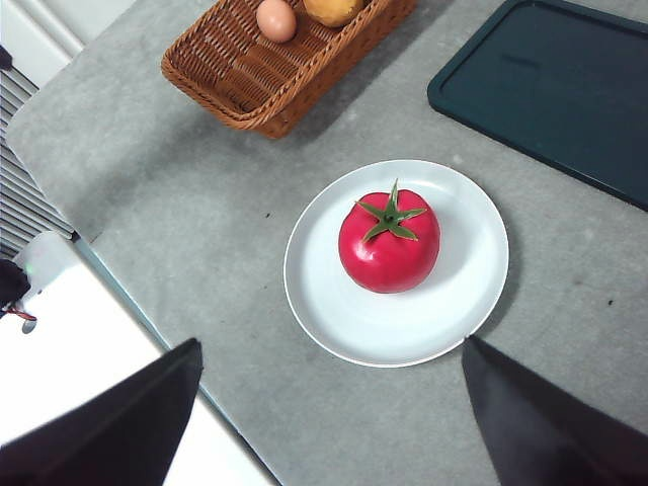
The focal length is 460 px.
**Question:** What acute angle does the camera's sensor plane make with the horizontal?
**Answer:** 33 degrees.

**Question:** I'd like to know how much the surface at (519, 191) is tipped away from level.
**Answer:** 0 degrees.

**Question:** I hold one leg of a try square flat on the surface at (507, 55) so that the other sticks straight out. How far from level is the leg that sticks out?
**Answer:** 90 degrees.

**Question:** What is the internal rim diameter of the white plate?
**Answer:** 17.6 cm.

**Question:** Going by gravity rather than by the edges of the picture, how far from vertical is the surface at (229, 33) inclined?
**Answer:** 13 degrees.

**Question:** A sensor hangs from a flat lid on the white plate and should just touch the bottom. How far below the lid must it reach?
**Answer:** 1.5 cm.

